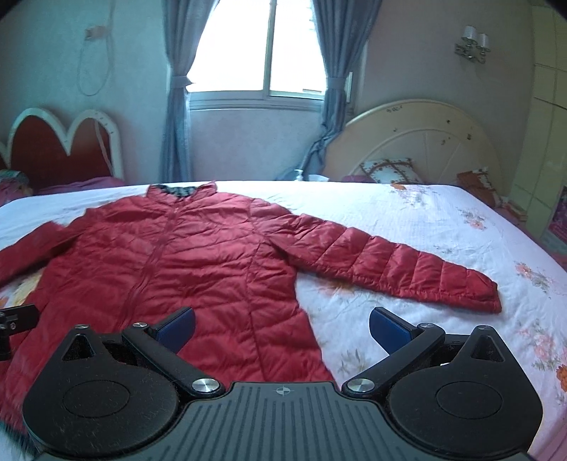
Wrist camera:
<question>What distance is the spot at pixel 435,53 from the camera at? I need it in m. Just the number.</question>
<answer>1.24</answer>
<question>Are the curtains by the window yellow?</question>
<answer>No, the curtains are blue-grey.</answer>
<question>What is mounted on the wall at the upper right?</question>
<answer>A wall light fixture</answer>
<question>What's the depth of the bed near 442,220 in this frame? I need it in m. Just the number.</question>
<answer>0.64</answer>
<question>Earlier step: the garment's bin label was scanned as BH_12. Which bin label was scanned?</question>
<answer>The scanned bin label was BH_12.</answer>
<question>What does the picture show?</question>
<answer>A red jacket is spread out on a floral white bed sheet in a bedroom, with black gripper parts in the foreground and a curtained window behind.</answer>
